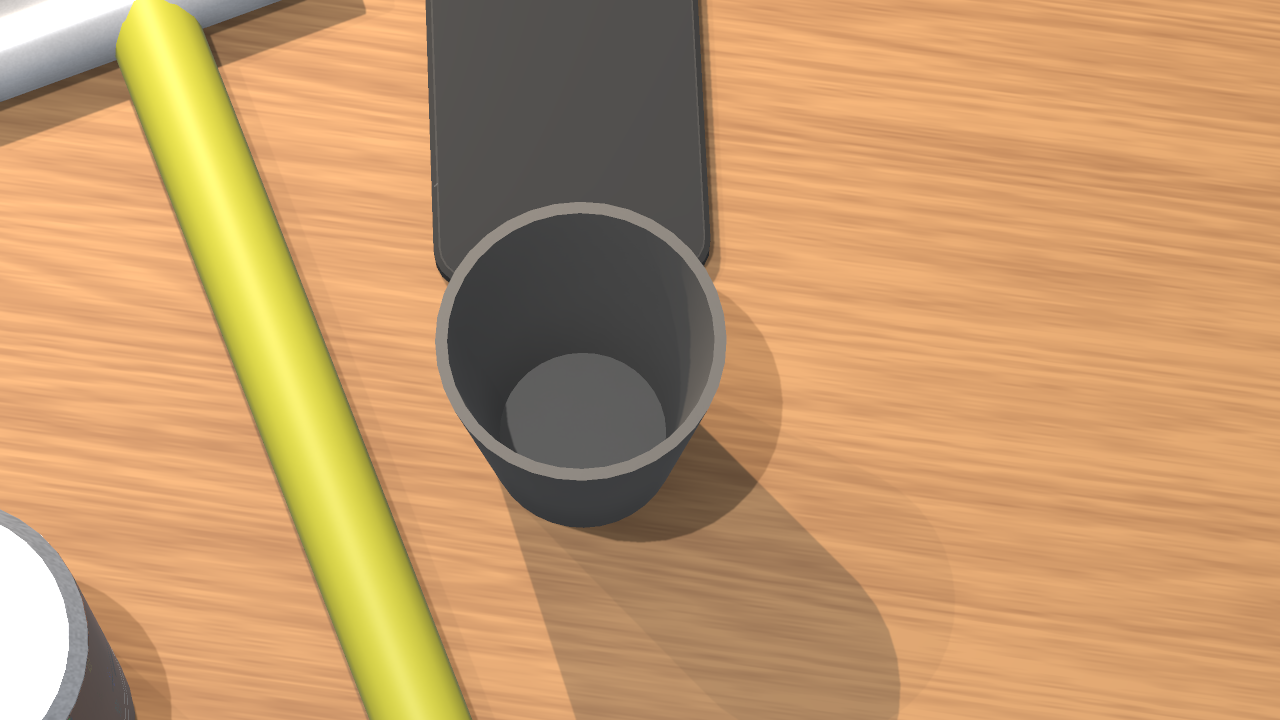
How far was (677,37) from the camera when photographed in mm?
1120

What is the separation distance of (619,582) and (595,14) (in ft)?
0.524

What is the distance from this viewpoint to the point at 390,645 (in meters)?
1.053

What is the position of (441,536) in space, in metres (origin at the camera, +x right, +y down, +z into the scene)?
(-0.053, 0.047, 1.087)

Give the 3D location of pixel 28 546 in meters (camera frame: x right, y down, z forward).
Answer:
(-0.146, 0.045, 0.973)

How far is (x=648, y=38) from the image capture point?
1120 millimetres

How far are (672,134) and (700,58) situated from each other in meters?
0.024

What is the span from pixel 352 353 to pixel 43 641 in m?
0.165

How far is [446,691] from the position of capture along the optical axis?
3.454 ft

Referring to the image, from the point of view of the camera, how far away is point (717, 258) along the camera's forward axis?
1.111 m

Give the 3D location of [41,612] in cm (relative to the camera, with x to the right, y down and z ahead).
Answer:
(-14.3, 6.0, 96.8)

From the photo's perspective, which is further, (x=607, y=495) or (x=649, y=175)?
(x=649, y=175)

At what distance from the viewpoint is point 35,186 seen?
111.5 centimetres

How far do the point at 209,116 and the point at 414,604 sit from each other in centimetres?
14.6

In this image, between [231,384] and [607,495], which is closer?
[607,495]

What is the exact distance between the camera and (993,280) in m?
1.109

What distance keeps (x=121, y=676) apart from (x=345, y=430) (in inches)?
3.46

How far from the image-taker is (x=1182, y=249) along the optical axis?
1.112 metres

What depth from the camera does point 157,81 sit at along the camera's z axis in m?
1.098

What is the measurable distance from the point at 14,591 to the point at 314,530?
115 millimetres
